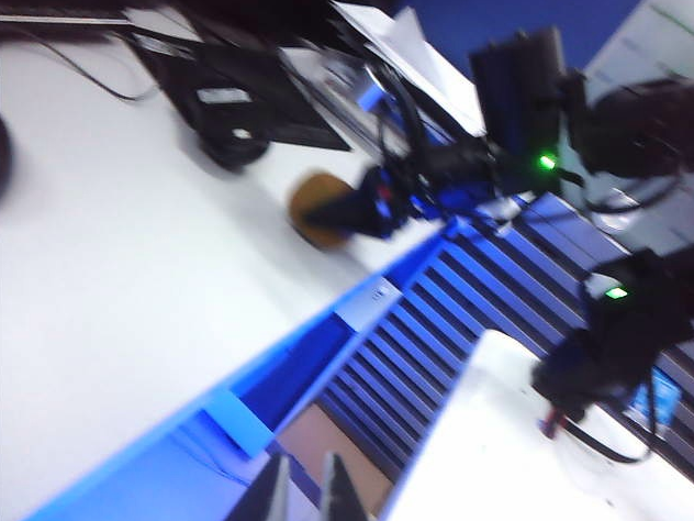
<question>Which lies at the greater depth: the point at (638, 268) or the point at (42, 212)?
A. the point at (42, 212) B. the point at (638, 268)</question>
<answer>B. the point at (638, 268)</answer>
<question>Give me the depth of the point at (44, 469).
A. 0.214 m B. 0.098 m C. 0.020 m D. 0.045 m</question>
<answer>A. 0.214 m</answer>
<question>which one closer to camera, the point at (262, 13) or the point at (90, 125)?
A. the point at (90, 125) B. the point at (262, 13)</question>
<answer>A. the point at (90, 125)</answer>
<question>Is the point at (407, 23) more remote from the camera than the point at (191, 163)?
A. Yes B. No</question>
<answer>A. Yes</answer>
